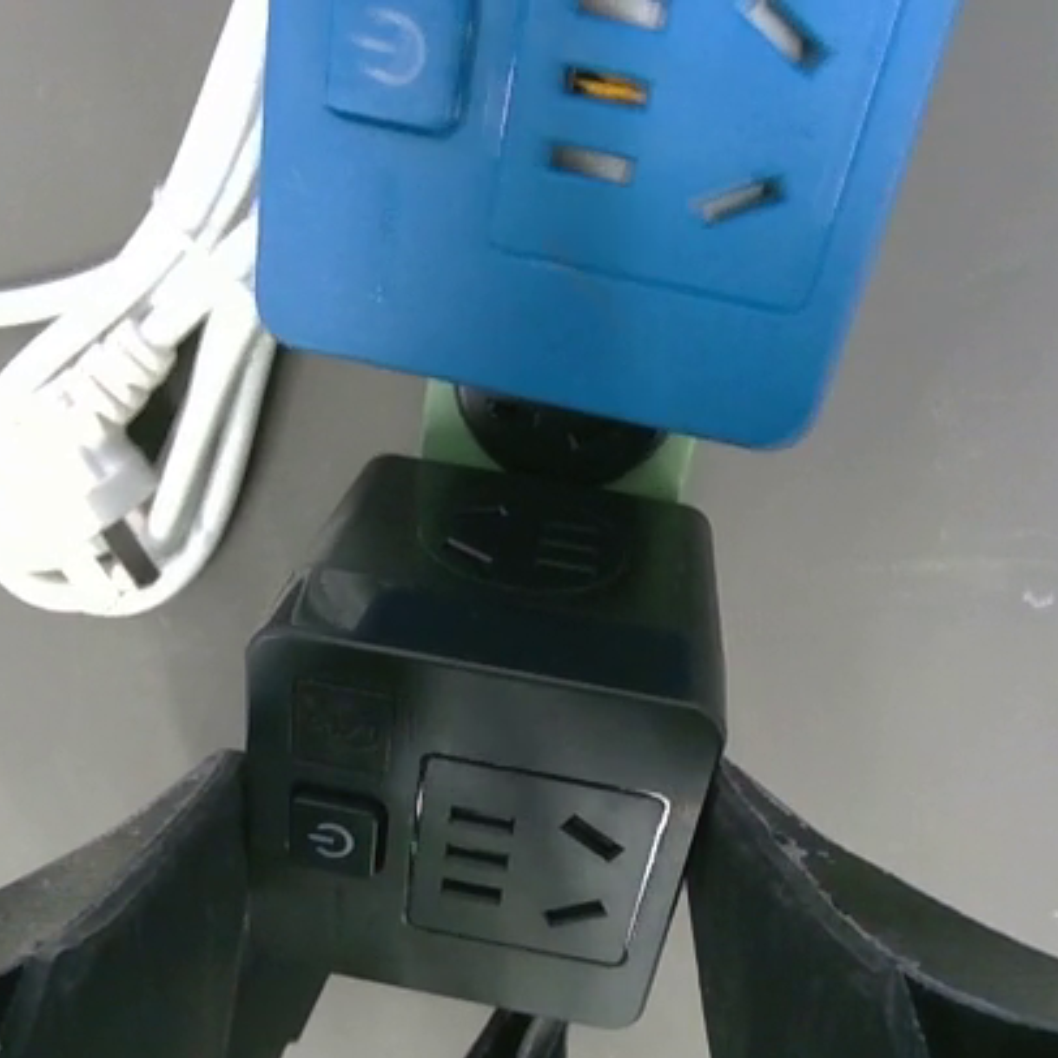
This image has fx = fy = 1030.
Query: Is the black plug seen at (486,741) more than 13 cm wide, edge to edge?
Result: No
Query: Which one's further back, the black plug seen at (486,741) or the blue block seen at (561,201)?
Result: black plug
